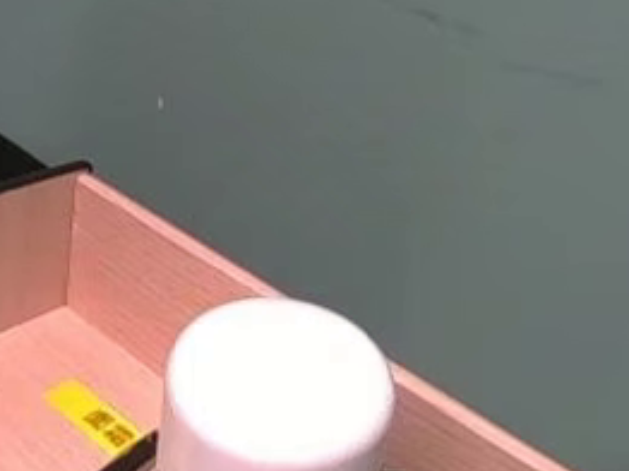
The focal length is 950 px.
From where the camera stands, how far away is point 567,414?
41.4cm

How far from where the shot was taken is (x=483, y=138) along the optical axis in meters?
0.400

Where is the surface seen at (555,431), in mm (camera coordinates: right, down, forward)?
(102, 84, 420)

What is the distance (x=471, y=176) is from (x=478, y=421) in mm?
185

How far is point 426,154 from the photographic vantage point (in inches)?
16.54

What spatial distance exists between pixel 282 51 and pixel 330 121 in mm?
42

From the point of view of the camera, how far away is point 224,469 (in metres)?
0.127

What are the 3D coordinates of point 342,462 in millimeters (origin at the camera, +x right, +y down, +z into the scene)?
(3, 30, 128)

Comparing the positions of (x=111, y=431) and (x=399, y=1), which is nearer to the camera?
(x=111, y=431)

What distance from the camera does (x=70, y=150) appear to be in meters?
0.587

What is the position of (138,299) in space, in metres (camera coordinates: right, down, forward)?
(-0.058, 0.021, 0.307)

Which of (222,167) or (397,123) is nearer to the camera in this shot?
(397,123)

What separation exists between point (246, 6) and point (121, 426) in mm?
244

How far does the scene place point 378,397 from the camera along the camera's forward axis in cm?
13.6

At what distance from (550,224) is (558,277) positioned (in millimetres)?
22

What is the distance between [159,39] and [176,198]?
0.090 meters

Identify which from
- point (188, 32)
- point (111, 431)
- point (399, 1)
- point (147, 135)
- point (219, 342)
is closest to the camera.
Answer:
point (219, 342)

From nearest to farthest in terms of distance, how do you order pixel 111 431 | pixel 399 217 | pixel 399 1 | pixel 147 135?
pixel 111 431, pixel 399 1, pixel 399 217, pixel 147 135

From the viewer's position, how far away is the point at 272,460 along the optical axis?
0.125 meters

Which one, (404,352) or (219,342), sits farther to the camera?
(404,352)

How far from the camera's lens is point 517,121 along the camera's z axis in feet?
1.274

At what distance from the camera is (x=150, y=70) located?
20.37 inches
